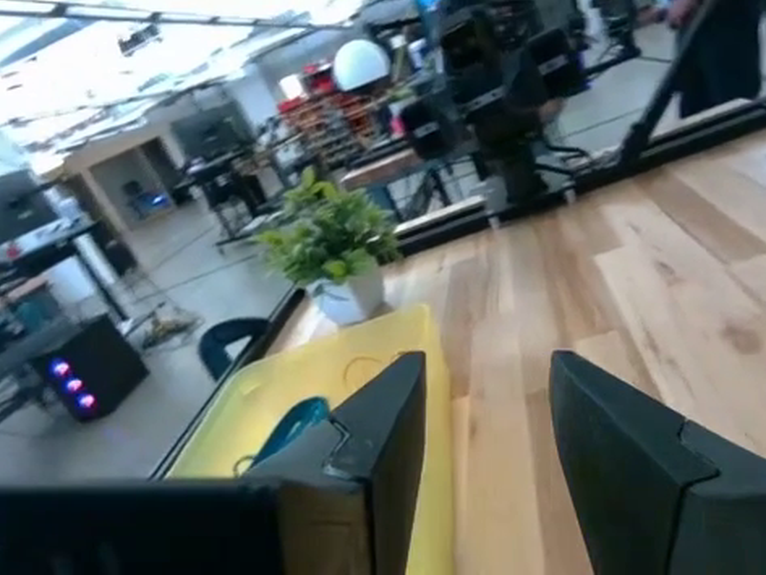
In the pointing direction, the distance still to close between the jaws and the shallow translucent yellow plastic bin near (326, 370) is 309 millimetres.
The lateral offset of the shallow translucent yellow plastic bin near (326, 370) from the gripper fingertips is 120 millimetres to the left.
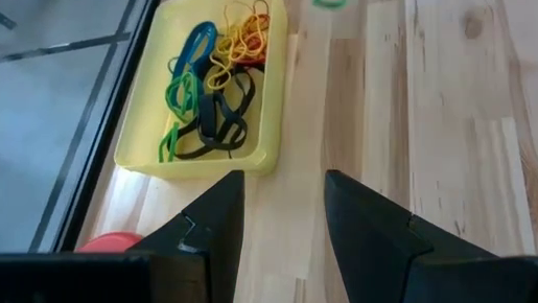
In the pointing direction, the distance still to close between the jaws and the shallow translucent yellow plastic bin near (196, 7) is 421 millimetres.
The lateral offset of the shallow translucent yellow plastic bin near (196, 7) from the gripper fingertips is 103 millimetres to the left.
